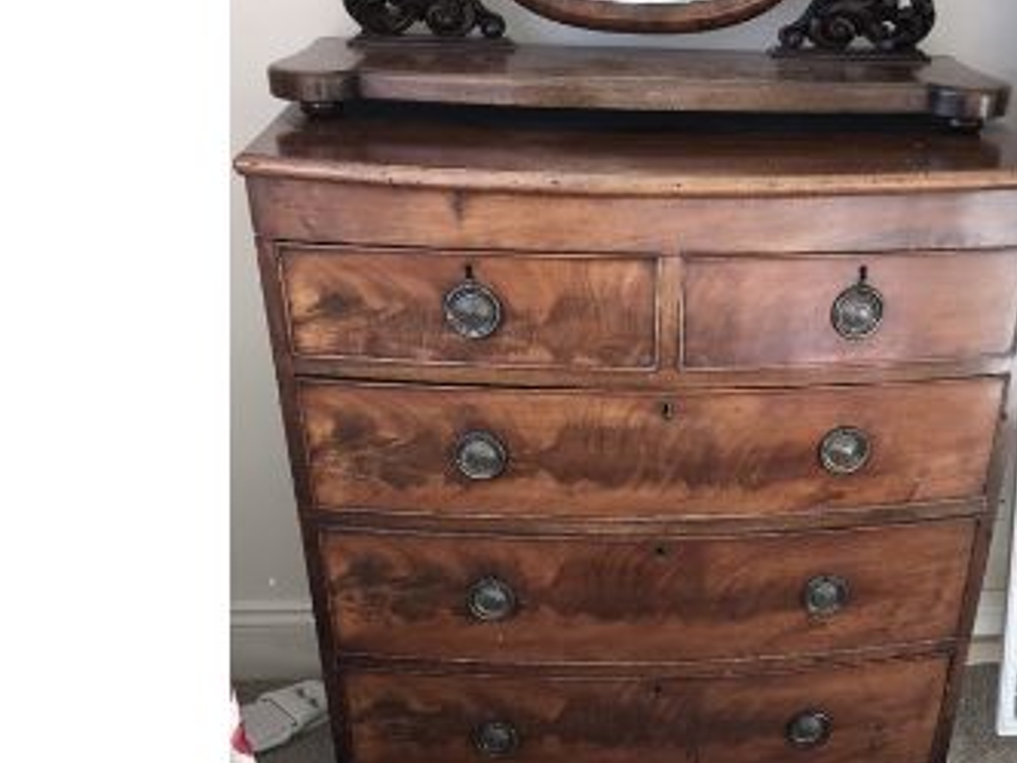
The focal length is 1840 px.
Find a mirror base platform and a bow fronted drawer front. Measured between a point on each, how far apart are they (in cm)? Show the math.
Mirror base platform: pixel (632, 81), depth ≈ 240.3 cm
Bow fronted drawer front: pixel (644, 451), depth ≈ 237.9 cm
Offset across the image ≈ 48.6 cm
Depth offset = 240.3 - 237.9 = 2.4 cm
Distance = sqrt(offset across the image^2 + depth offset^2) = sqrt(48.6^2 + 2.4^2) = 48.7 cm
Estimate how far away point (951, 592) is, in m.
2.577
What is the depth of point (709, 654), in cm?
255.1
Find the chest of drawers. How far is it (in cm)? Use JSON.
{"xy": [647, 455], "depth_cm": 238.2}
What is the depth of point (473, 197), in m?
2.209
